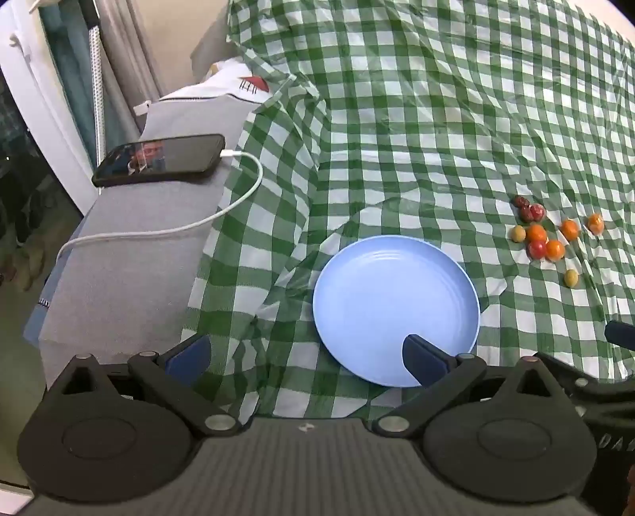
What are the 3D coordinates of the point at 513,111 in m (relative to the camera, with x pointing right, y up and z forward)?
(0.445, 0.334, 0.462)

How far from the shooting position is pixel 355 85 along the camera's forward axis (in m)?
0.516

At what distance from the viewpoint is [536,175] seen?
44.8cm

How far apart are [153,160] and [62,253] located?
0.143 m

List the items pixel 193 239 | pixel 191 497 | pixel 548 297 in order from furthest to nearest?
1. pixel 548 297
2. pixel 193 239
3. pixel 191 497

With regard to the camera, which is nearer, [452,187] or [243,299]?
[243,299]

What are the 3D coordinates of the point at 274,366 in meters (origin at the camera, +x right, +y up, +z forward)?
(-0.037, -0.110, 0.307)

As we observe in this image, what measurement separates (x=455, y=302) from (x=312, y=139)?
1.218 feet

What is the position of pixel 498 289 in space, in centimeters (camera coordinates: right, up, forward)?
(25.5, -3.4, 33.8)

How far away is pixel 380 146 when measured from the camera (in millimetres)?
541

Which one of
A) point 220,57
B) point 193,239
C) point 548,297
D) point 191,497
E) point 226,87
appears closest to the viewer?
point 191,497

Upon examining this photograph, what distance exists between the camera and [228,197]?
1.010ft

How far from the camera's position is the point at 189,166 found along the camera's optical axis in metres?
0.277

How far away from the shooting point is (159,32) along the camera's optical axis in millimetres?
620

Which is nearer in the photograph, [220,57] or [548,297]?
[548,297]

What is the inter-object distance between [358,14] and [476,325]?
60.4cm

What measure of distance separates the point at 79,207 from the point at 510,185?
1.226m

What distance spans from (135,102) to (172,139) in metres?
0.557

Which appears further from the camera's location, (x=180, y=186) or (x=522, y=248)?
(x=522, y=248)

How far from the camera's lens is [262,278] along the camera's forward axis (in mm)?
283

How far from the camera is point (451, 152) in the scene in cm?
51.3

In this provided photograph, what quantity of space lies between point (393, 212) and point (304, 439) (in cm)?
42.0

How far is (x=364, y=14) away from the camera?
43.2 centimetres
